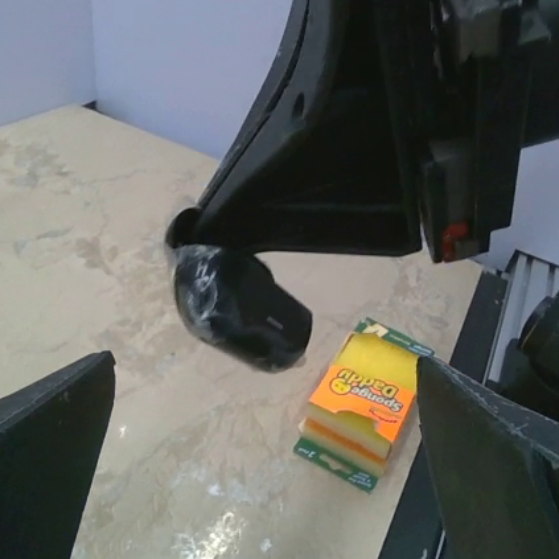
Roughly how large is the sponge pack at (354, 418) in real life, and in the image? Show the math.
Real size ~ 13.6 cm
Opposite edges: (330, 470), (396, 332)
Size in the image = sqrt((396 - 330)**2 + (470 - 332)**2) = 153 px
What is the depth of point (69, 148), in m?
0.729
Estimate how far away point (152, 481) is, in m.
0.370
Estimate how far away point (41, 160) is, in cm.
69.4
